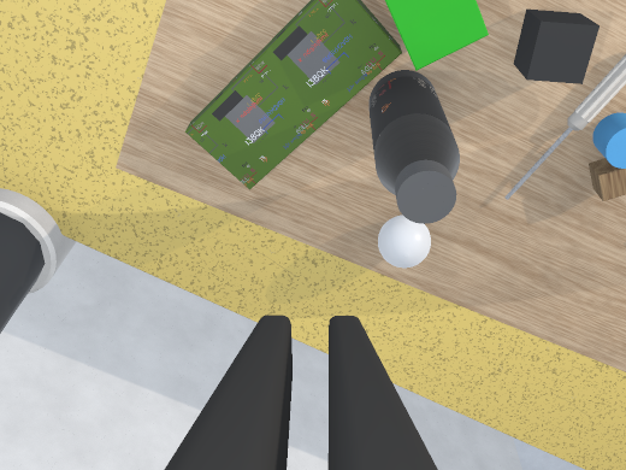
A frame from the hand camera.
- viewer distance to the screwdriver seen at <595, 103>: 16.3 inches
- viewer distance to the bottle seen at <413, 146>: 12.9 inches
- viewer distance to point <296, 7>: 15.9 inches
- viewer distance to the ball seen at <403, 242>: 17.6 inches
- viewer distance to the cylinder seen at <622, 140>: 16.3 inches
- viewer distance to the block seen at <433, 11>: 14.1 inches
